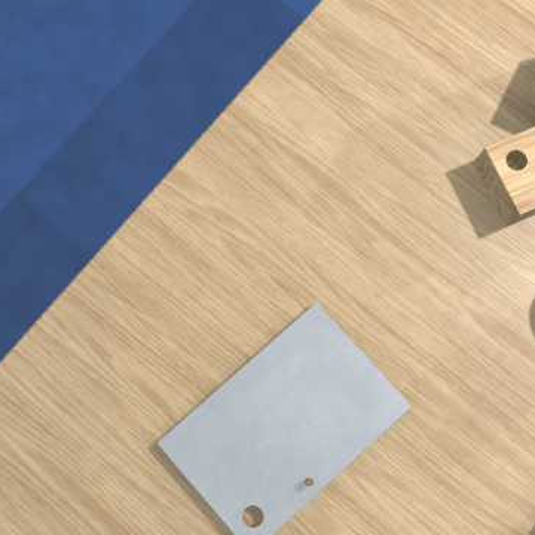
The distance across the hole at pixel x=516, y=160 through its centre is 1.7 cm.
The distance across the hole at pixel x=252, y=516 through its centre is 1.7 cm.
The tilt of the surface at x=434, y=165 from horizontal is 0 deg.
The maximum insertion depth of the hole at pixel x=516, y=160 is 2.4 cm.
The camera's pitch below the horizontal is 78 deg.
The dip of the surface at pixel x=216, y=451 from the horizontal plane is 0 deg.
